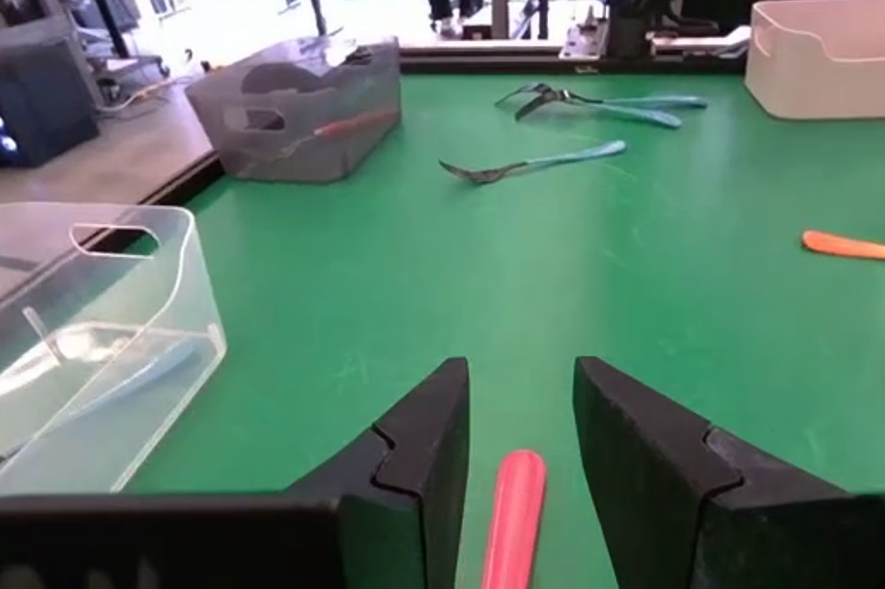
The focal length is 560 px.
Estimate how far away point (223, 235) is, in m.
0.432
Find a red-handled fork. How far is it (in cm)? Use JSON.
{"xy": [510, 519], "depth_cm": 21.6}
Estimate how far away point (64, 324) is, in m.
0.341
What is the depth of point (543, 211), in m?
0.425
